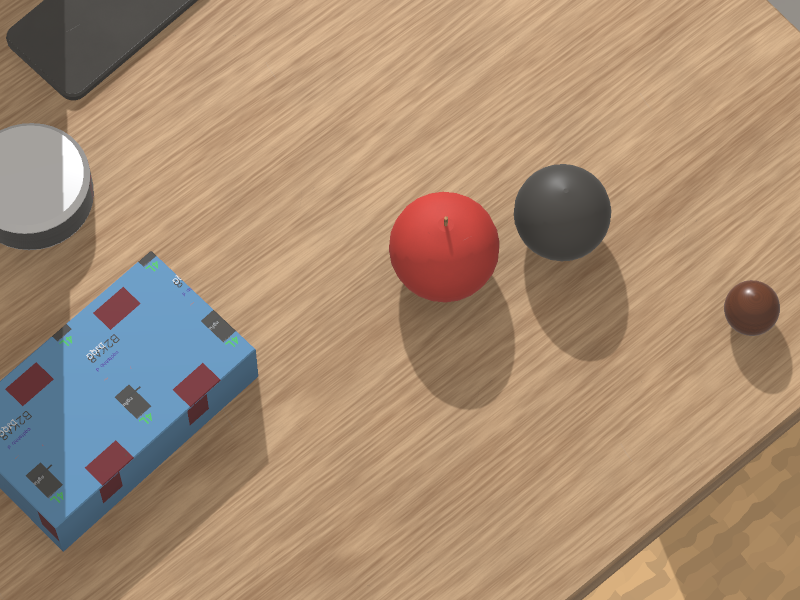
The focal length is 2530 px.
Prompt: Can you measure the ball located at (752,308) to the box located at (114,397)?
Response: They're about 43 cm apart.

Prompt: Please report the distance between the lens and the ball located at (752,308).
Response: It's roughly 170 cm from the lens.

Prompt: Please tell me the depth of the box located at (114,397) as seen from the camera.
Response: It's about 166 cm away.

Prompt: Checking: how far is the surface at (268,286) from my camera right now?
Response: 175 cm.

Prompt: From where this photo was taken, how far away is the surface at (332,177)?
Response: I'd estimate 178 cm.

Prompt: Checking: how far is the surface at (49,359) from my camera right now?
Response: About 167 cm from the camera.

Prompt: Would the surface at (417,293) be more than 300 cm from the camera in this shot?
Response: no

